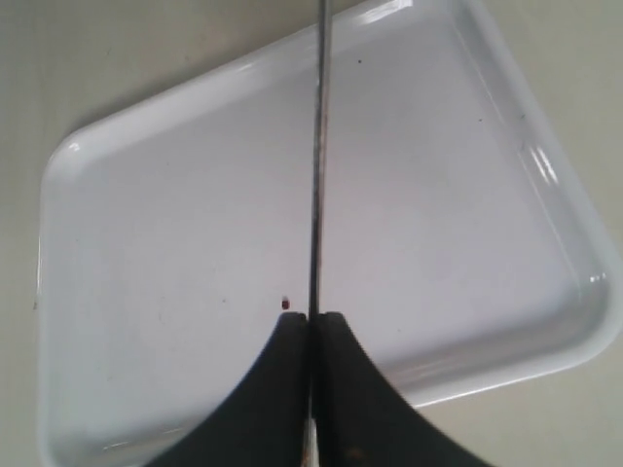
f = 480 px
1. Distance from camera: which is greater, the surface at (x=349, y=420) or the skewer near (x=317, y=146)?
The skewer near (x=317, y=146) is further.
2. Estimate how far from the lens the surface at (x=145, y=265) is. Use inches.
Somewhere near 9.9 inches.
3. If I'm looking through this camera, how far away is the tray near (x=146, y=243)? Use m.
Depth: 0.256 meters.
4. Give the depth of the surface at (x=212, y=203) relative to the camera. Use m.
0.250 meters or so.
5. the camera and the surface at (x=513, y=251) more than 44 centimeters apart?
No
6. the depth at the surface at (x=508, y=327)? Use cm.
Estimated at 18.5 centimeters.
